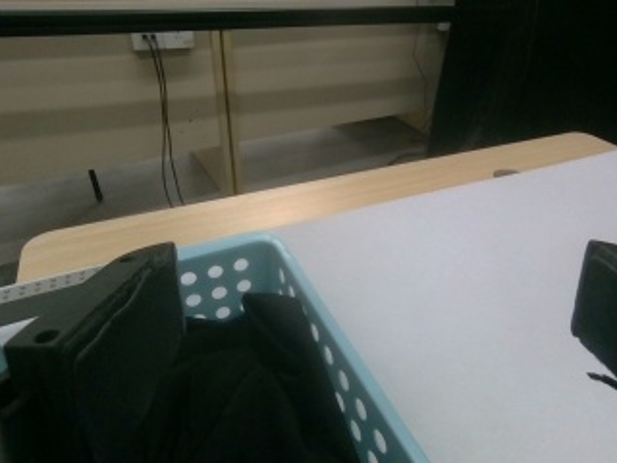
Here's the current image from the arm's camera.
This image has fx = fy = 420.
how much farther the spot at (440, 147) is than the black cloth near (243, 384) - 144.7 cm
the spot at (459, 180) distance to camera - 52.0 cm
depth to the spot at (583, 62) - 113.7 cm
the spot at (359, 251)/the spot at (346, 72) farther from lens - the spot at (346, 72)
